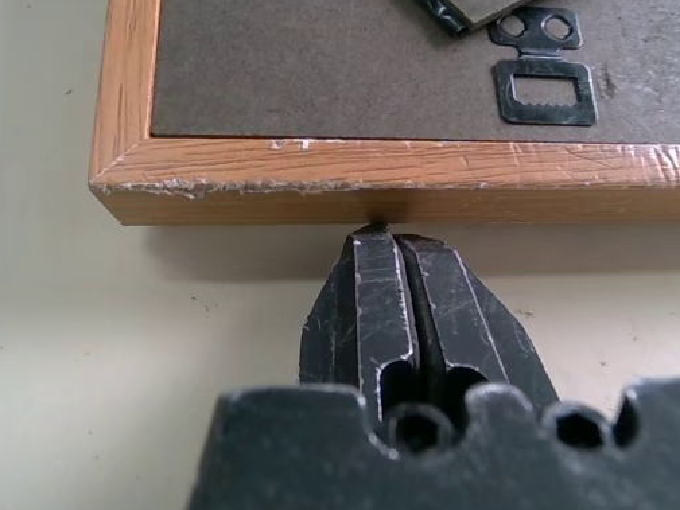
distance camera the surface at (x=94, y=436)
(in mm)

100 mm

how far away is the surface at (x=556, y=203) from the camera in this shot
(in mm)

102 mm

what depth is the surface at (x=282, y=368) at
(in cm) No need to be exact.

11 cm

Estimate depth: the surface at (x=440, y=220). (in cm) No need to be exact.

11 cm

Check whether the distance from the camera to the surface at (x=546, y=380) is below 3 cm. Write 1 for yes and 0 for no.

0

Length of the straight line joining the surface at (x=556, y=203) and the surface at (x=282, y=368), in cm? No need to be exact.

6 cm

